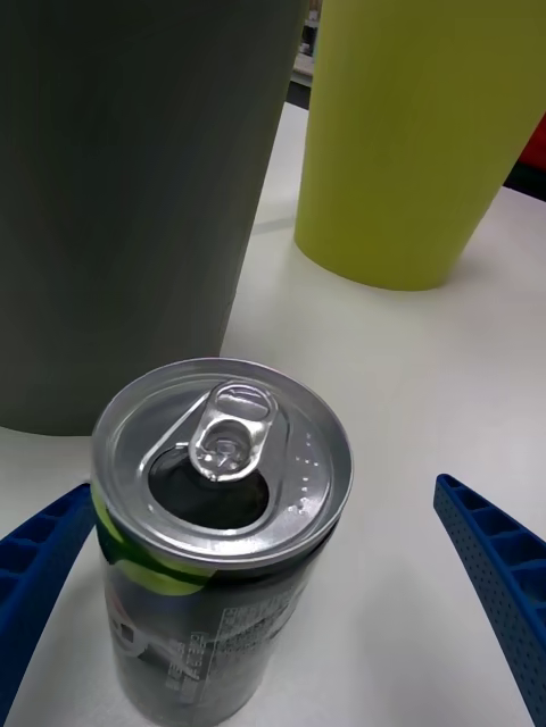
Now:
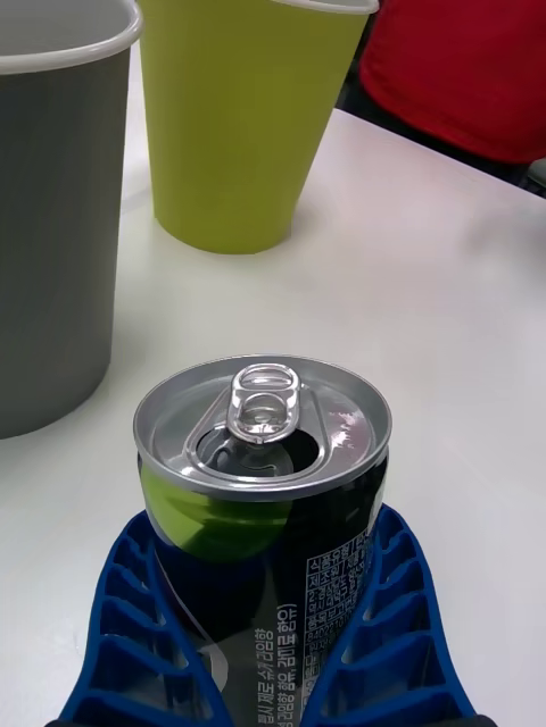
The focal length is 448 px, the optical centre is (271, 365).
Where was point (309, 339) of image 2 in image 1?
[484, 400]
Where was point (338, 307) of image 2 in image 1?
[521, 369]
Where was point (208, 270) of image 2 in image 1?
[349, 300]
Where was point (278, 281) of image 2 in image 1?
[437, 325]
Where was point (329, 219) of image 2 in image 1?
[500, 274]
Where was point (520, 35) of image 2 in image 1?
out of view
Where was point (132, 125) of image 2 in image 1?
[282, 168]
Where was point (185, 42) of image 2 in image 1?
[379, 4]
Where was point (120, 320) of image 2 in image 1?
[232, 333]
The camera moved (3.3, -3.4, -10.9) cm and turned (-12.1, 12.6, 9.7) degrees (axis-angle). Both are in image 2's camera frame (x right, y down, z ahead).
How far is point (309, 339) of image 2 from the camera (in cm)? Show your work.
In image 1: (484, 400)
Lens distortion: small
Without the rotation = (484, 400) rotated by (12.1, -12.6, -9.7) degrees = (370, 280)
Disparity in x = 370 − 309 = 61 px
Pixels from centre = 370 − 271 = 99 px
Depth = (focal length × move right − pixels from centre × move ahead) / disparity = (448 × 3.3 − 99 × (-10.9)) / 61 = (1478.4 − (-1079.1)) / 61 = 2557.5 / 61 = 41.9 cm
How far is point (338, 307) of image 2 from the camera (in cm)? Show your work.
In image 1: (521, 369)
Lens distortion: small
Without the rotation = (521, 369) rotated by (12.1, -12.6, -9.7) degrees = (399, 245)
Disparity in y = 245 − 307 = -62 px
Pixels from centre = 245 − 365 = -120 px
Depth = (focal length × move down − pixels from centre × move ahead) / disparity = (448 × (-3.4) − (-120) × (-10.9)) / (-62) = (-1523.2 − 1308) / (-62) = -2831.2 / (-62) = 45.7 cm
